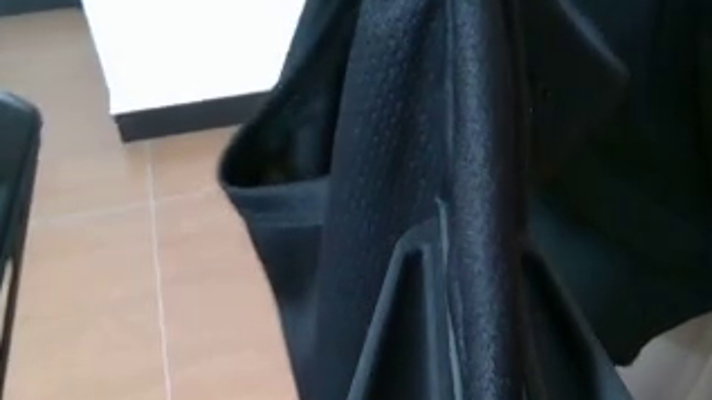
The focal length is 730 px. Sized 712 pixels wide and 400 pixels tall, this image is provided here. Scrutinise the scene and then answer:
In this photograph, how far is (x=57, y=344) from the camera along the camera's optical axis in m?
1.418

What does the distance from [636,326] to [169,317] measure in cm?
104.9

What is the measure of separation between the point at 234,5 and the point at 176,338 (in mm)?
811

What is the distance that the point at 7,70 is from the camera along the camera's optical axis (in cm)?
214.1

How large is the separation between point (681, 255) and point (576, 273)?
85 millimetres

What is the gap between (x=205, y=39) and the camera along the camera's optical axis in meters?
1.813

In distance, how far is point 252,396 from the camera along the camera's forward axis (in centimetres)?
131.3

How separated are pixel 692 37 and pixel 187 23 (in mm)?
1482

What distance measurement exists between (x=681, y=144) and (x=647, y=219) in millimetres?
66

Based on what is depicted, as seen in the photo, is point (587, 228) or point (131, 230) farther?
point (131, 230)

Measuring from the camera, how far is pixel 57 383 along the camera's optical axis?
53.24 inches

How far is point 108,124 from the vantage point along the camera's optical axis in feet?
6.351

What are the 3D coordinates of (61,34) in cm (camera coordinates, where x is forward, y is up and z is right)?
(227.9, 48.4, -86.8)

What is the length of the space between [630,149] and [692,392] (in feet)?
2.130

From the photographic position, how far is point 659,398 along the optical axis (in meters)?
1.063

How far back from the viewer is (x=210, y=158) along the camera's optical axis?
182.4 cm

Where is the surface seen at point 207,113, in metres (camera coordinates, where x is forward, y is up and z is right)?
(1.892, 0.213, -0.369)

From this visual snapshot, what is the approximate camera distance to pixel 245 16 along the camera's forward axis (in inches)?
71.06

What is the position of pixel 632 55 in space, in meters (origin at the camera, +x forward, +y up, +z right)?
(0.480, 0.096, 0.184)
